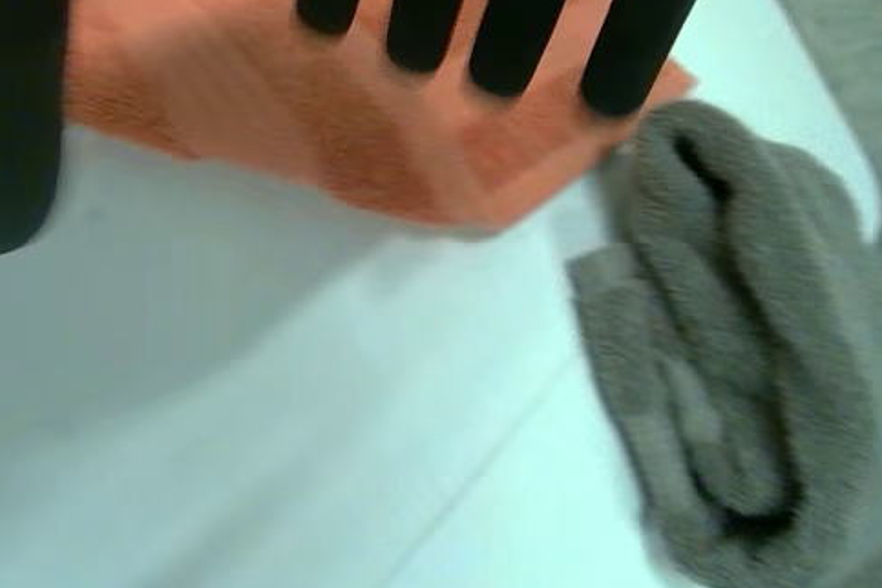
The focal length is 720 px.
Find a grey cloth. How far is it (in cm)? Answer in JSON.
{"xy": [749, 344], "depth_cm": 27.1}
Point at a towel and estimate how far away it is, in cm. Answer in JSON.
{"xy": [221, 15], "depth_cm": 24.4}
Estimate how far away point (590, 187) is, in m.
0.333
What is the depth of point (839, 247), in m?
0.284
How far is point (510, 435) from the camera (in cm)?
25.7
